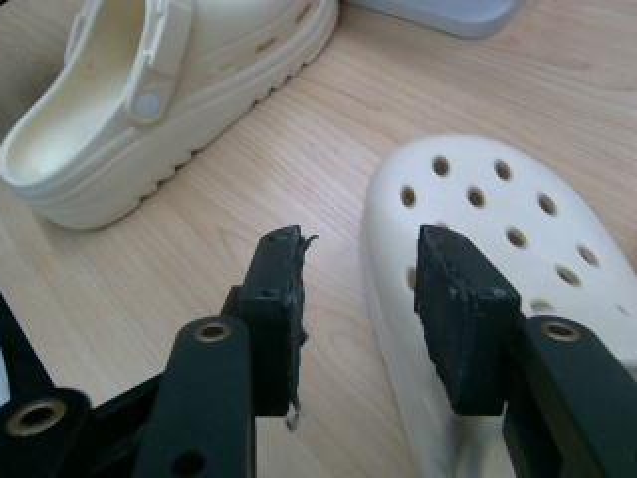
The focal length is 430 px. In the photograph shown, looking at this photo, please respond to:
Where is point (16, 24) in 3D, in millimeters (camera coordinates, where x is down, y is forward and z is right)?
(-227, 460, -320)

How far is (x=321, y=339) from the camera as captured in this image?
22.2cm

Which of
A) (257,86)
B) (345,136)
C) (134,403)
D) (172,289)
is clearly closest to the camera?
(134,403)

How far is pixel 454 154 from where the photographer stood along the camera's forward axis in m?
0.19

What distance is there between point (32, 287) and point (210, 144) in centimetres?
15.0

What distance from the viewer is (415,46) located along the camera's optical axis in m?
0.30

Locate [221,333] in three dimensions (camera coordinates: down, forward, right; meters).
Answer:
(0.016, 0.072, -0.016)

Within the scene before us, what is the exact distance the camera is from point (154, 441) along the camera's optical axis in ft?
0.17

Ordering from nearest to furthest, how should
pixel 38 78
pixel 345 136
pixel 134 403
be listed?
pixel 134 403, pixel 345 136, pixel 38 78

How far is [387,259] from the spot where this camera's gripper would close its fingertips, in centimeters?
5.9

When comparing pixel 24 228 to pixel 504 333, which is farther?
pixel 24 228

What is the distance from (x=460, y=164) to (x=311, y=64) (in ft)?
0.59

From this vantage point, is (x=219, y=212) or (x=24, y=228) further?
(x=24, y=228)

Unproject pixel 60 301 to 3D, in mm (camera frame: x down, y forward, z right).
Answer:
(40, 274, -163)

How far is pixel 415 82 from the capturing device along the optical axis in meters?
0.29

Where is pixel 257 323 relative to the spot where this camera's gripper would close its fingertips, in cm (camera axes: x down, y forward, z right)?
(0.8, -3.7, -2.1)

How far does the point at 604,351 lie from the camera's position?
0.212 feet

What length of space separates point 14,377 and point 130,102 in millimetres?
182

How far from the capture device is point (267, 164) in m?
0.29

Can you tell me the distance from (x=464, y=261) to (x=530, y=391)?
0.03 m

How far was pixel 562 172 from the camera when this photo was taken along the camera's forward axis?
0.23 metres

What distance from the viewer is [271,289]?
7.8 cm

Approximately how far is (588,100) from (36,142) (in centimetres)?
34.7

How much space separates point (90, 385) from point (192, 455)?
231 mm

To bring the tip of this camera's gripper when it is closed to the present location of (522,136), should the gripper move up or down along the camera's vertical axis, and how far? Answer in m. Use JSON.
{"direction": "up", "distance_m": 0.066}

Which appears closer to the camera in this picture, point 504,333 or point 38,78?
point 504,333

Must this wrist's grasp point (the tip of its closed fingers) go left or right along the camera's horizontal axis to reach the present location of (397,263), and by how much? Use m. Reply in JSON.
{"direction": "right", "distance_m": 0.019}
